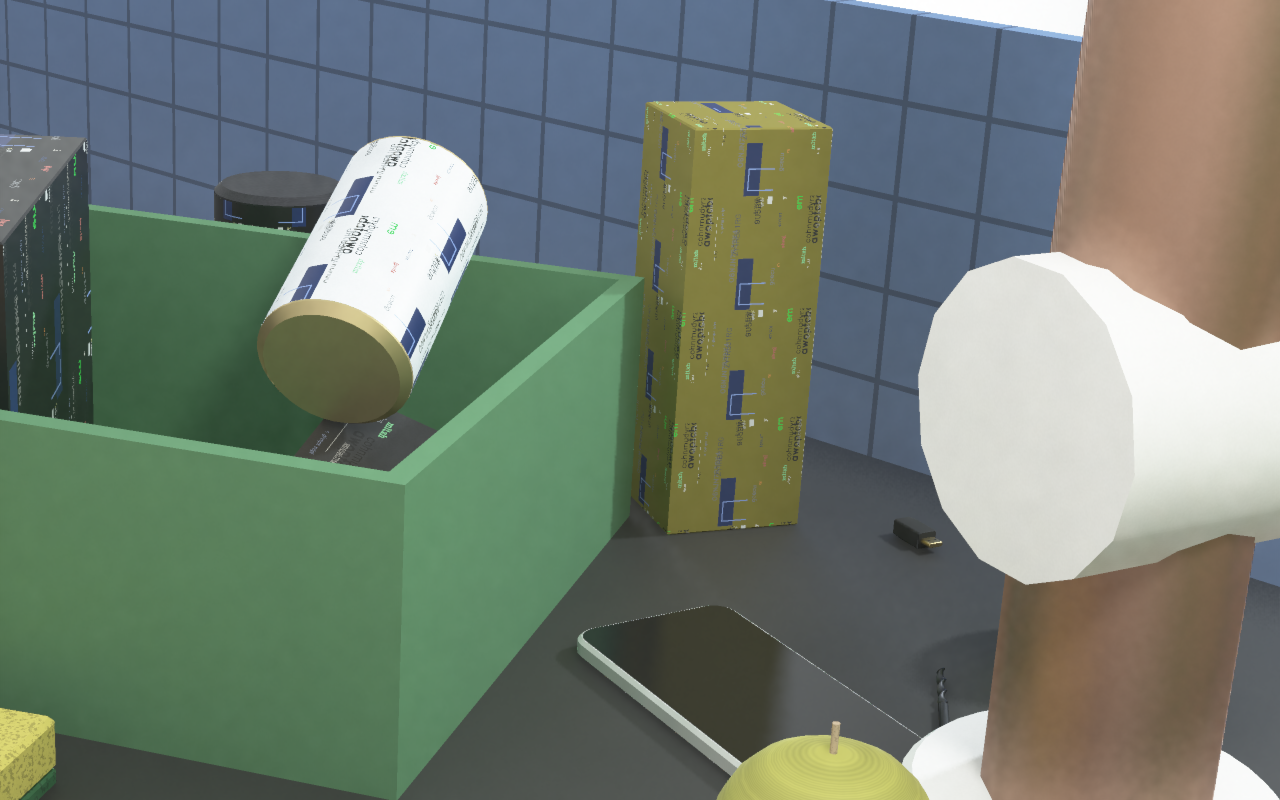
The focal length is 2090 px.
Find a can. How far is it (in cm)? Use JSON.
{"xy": [374, 281], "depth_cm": 84.0}
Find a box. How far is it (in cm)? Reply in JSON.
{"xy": [727, 310], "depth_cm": 96.8}
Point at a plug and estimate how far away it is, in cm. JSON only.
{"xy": [915, 533], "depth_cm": 99.7}
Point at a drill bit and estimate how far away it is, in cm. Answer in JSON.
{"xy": [941, 699], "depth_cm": 83.9}
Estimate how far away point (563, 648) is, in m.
0.869
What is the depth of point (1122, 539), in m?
0.609
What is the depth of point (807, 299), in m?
0.981
